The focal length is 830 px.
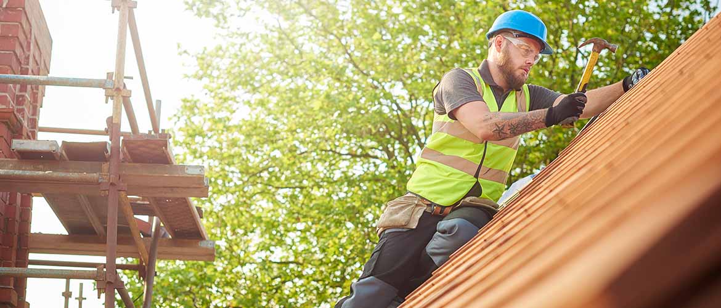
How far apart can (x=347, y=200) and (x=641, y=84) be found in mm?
12528

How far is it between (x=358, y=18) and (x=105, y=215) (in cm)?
963

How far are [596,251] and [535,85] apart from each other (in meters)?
3.66

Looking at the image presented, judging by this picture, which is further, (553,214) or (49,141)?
(49,141)

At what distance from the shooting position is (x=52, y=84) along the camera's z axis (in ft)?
20.4

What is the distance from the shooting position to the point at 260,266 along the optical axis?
651 inches

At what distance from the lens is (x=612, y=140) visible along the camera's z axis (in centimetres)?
186

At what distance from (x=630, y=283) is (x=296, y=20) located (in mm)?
17144

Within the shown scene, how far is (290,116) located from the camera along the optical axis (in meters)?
16.9

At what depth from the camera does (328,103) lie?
15734 mm

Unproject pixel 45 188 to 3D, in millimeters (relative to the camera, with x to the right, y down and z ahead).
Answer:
(-2407, 266, 6371)

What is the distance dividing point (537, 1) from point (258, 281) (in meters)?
7.66

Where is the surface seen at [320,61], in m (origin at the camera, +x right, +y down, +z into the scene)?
(-0.76, -1.77, 16.02)

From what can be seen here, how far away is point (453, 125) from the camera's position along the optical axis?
145 inches

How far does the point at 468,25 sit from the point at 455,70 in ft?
37.3

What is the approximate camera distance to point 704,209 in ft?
1.49

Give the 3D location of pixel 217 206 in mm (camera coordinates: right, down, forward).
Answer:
(-2925, 1076, 17031)

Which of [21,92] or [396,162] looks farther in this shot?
[396,162]

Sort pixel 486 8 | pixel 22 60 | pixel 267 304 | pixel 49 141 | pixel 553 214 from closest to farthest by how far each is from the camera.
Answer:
1. pixel 553 214
2. pixel 49 141
3. pixel 22 60
4. pixel 486 8
5. pixel 267 304

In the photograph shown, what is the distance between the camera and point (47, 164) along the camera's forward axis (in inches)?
237

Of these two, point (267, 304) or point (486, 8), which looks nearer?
point (486, 8)

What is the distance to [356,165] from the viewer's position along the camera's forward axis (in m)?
16.8

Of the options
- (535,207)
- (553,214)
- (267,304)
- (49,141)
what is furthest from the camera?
(267,304)
